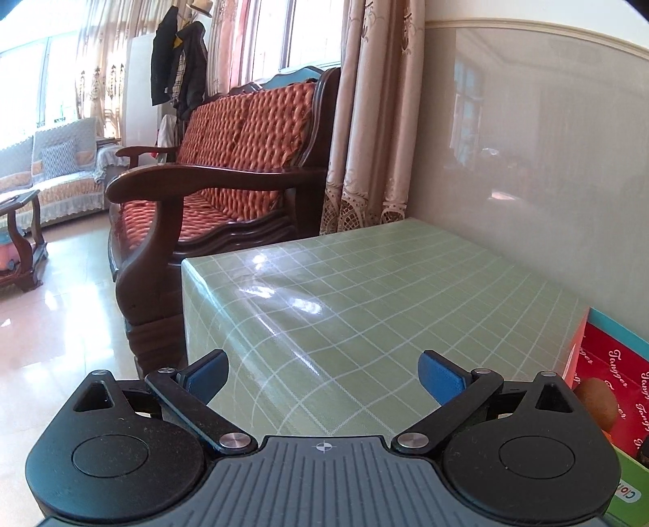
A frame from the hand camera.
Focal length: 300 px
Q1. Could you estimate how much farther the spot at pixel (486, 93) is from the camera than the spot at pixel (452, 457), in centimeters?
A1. 46.2 centimetres

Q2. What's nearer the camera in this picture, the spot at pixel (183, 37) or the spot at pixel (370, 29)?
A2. the spot at pixel (370, 29)

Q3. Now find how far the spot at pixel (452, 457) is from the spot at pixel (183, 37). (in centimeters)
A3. 257.2 centimetres

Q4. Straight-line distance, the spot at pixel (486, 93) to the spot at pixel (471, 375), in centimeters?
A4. 69.2 centimetres

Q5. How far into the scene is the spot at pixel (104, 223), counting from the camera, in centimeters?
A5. 172.6 centimetres

